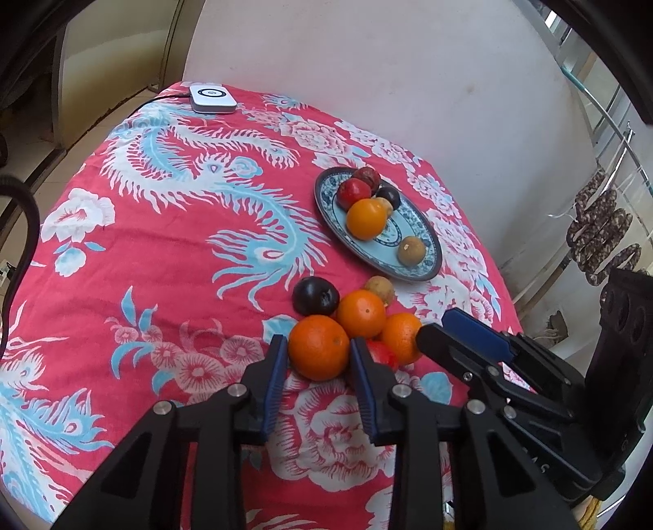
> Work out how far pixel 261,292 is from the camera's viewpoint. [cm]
It's roughly 14.8 cm from the lens.
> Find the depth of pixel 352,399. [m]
I'd estimate 0.132 m.
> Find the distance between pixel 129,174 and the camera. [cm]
It's 15.1 cm away.
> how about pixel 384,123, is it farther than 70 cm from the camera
no
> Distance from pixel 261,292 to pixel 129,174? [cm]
About 15.4 cm apart.
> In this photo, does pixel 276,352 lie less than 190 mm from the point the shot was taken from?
yes
